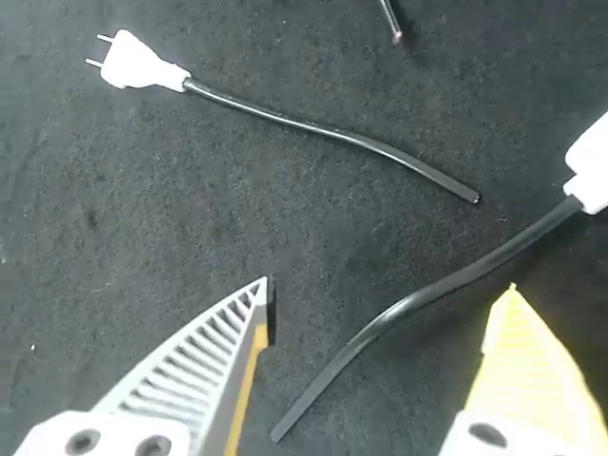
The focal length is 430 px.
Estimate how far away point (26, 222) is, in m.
0.208
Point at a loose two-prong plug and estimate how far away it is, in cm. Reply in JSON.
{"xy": [133, 66], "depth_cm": 19.2}
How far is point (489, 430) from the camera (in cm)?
7.5
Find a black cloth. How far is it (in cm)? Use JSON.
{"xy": [237, 208], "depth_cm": 17.5}
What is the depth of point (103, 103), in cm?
20.5
